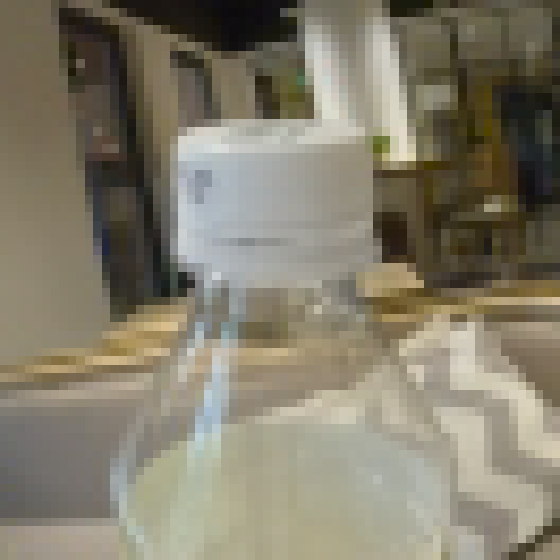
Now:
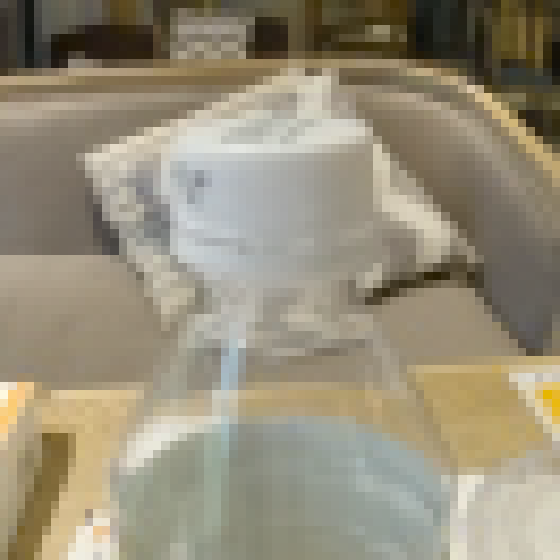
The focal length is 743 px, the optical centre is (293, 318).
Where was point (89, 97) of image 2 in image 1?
hidden
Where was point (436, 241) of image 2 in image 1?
out of view
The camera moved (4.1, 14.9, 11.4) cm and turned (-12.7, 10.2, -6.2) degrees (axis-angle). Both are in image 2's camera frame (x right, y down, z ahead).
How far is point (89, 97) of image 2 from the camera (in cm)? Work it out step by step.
Match in image 1: hidden, so can't triangulate
Estimated depth: about 129.9 cm
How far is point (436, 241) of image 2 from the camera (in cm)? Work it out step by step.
Match in image 1: out of view, so can't triangulate
Estimated depth: about 112.1 cm
